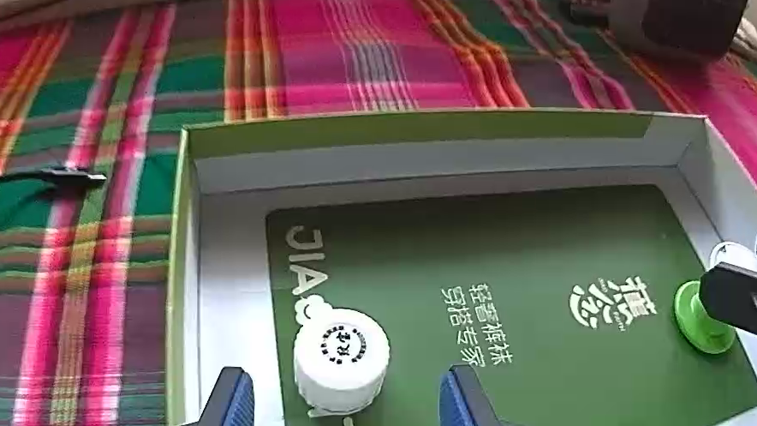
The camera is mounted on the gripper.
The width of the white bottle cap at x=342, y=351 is 2.6 cm.
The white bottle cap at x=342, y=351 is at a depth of 14.5 cm.
